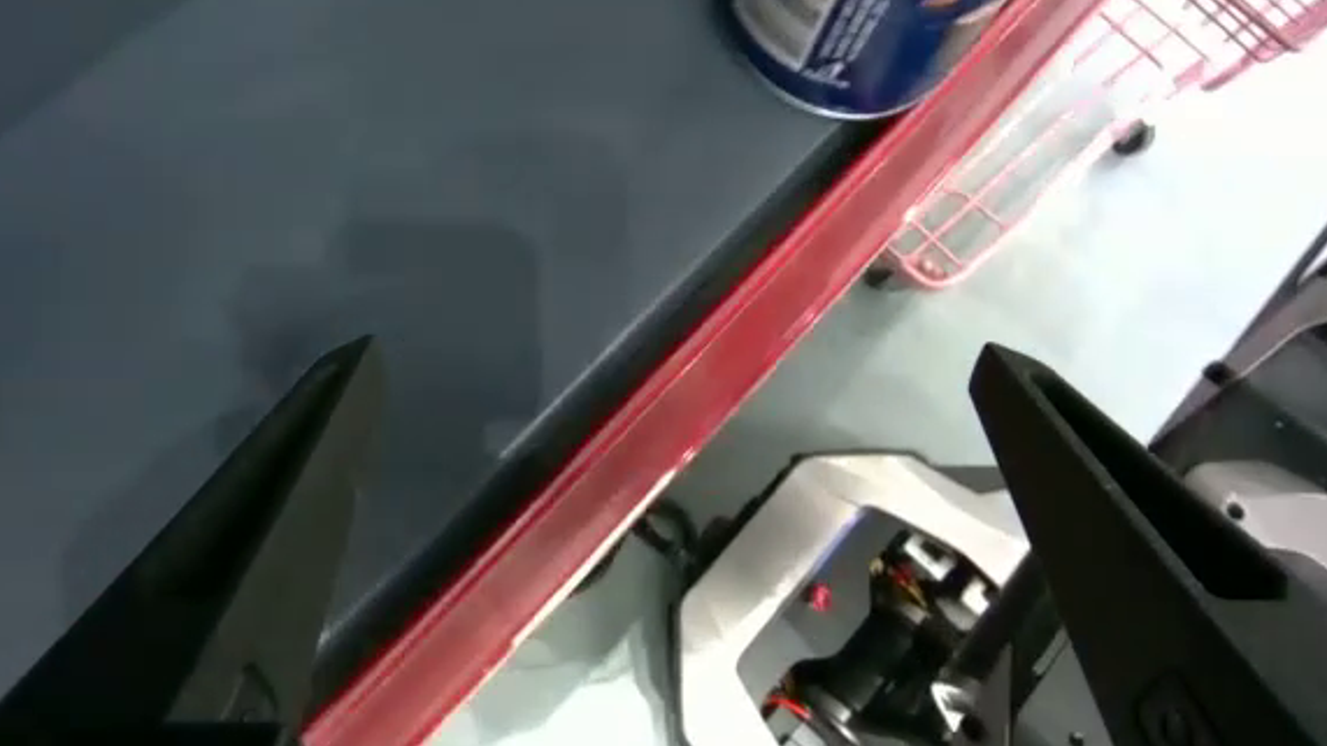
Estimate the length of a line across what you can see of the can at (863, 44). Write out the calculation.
Actual size: about 5.4 cm
Endpoints: (737, 44), (970, 44)
Apparent size = 970 - 737 = 233 px
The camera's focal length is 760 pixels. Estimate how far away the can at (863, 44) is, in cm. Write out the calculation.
Depth = focal length * actual size / apparent size = 760 * 5.4 / 233 = 17.6 cm
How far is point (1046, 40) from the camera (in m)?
0.232
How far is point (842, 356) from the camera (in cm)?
120.9
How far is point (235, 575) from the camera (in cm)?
7.7
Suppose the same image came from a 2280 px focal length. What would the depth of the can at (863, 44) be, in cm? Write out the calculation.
Depth = focal length * actual size / apparent size = 2280 * 5.4 / 233 = 52.8 cm
